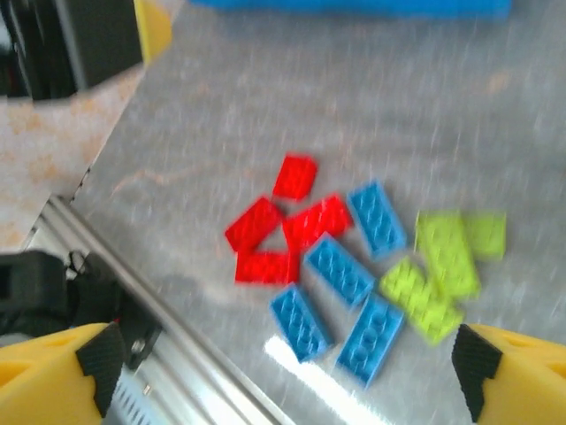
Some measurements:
What's the approach distance from the fingertips to the loose legos? In centimetres, please. 18.5 cm.
How far apart sideways are the gripper tips and the loose legos, and in what direction? In centimetres, please. 4.6 cm to the right.
